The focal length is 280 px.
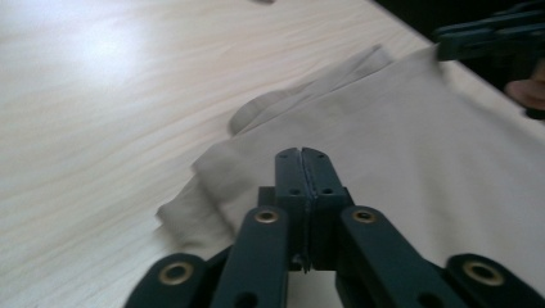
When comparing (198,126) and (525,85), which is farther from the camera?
(525,85)

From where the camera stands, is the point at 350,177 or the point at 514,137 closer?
the point at 350,177

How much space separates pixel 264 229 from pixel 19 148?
0.170 m

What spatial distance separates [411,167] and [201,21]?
0.841 feet

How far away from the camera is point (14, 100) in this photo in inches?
6.86

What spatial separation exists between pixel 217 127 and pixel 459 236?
20.9cm

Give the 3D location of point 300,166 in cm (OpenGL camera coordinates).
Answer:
(1.0, -0.4, -9.5)

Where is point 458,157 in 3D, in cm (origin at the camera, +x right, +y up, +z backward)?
(19.1, -0.4, -28.2)

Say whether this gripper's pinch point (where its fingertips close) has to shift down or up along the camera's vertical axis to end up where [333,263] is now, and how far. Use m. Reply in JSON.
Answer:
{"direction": "down", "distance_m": 0.025}

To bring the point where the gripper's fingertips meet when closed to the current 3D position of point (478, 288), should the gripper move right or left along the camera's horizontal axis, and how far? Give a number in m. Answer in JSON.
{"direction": "right", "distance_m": 0.028}

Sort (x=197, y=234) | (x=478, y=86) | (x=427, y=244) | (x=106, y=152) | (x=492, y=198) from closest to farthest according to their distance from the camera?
1. (x=197, y=234)
2. (x=106, y=152)
3. (x=427, y=244)
4. (x=492, y=198)
5. (x=478, y=86)

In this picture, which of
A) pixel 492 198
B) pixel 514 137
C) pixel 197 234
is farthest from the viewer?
pixel 514 137

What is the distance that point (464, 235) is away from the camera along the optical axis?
8.68 inches

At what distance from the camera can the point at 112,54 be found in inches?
8.85

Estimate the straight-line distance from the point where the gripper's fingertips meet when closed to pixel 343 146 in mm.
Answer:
129

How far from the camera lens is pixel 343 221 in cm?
6.8

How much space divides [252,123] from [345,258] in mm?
158

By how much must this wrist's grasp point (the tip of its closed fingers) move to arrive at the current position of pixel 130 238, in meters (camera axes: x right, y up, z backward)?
(-0.086, -0.039, -0.036)

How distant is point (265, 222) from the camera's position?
0.069 meters

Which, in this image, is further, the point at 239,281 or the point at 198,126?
the point at 198,126

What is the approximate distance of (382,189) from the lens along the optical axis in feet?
0.723

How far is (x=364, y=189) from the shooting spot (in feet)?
0.703

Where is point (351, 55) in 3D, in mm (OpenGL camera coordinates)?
(101, 123, -350)

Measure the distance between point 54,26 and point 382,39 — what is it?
0.406 metres

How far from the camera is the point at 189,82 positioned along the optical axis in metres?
0.234

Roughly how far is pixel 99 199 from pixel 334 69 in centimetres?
26.1

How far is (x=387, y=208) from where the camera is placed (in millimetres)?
211
